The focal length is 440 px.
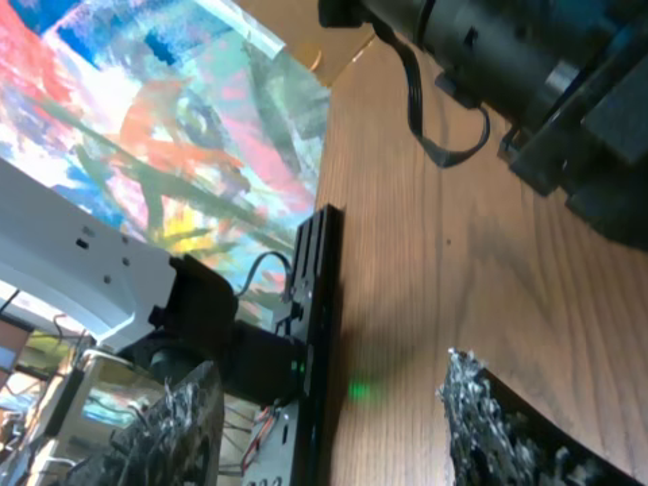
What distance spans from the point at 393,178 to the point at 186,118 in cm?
59.5

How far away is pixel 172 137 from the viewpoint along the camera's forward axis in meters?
0.941

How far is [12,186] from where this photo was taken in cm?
24.7

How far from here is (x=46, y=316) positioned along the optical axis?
4.544ft

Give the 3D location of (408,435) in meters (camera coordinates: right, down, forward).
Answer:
(0.057, 0.129, 0.293)

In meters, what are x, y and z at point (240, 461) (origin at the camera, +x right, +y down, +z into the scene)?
(-0.072, 0.188, 0.377)

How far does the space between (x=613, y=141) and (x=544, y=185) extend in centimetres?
1.8

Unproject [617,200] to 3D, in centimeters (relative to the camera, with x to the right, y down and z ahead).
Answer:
(7.9, -1.1, 11.7)

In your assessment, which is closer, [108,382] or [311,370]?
[311,370]

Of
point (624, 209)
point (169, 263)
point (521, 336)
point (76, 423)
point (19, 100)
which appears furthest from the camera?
point (76, 423)

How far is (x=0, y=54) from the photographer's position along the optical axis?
2.691 feet

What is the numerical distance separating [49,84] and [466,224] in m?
0.893

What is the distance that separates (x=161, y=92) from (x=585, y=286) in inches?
32.74

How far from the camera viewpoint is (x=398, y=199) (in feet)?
1.426

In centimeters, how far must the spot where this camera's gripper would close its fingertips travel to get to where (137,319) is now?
22.3

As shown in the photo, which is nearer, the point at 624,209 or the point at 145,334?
the point at 624,209

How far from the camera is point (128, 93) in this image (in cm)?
86.3

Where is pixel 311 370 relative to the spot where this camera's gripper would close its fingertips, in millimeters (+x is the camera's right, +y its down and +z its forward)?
(-11, 76, 284)

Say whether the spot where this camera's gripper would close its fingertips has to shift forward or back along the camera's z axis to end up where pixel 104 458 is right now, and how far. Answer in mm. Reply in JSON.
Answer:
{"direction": "back", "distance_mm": 27}

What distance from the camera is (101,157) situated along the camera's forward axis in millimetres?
1006

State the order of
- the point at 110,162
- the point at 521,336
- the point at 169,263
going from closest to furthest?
the point at 521,336, the point at 169,263, the point at 110,162

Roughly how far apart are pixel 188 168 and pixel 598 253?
914mm

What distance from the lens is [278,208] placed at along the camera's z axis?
1086 millimetres

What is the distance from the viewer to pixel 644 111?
95 millimetres

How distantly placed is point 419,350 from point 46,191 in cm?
26.9

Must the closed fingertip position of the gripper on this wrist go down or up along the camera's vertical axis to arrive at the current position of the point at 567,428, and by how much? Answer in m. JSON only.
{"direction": "down", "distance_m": 0.058}

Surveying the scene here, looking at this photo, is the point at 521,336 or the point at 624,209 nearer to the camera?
the point at 624,209
